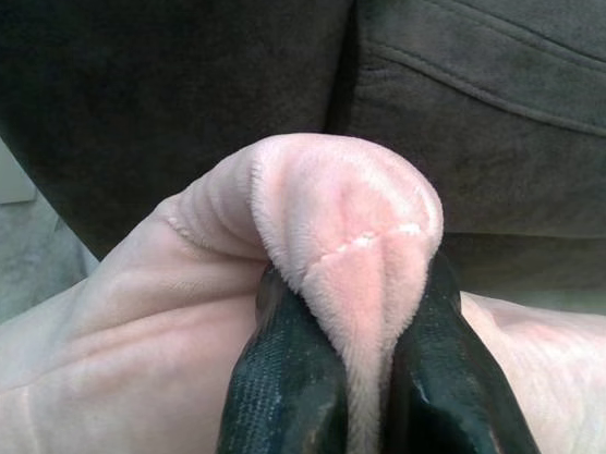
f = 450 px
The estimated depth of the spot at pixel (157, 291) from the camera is 11.4 cm.
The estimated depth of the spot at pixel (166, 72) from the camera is 24.2 cm.
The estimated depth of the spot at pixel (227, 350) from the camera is 10.7 cm.
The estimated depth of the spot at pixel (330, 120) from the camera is 27.3 cm.
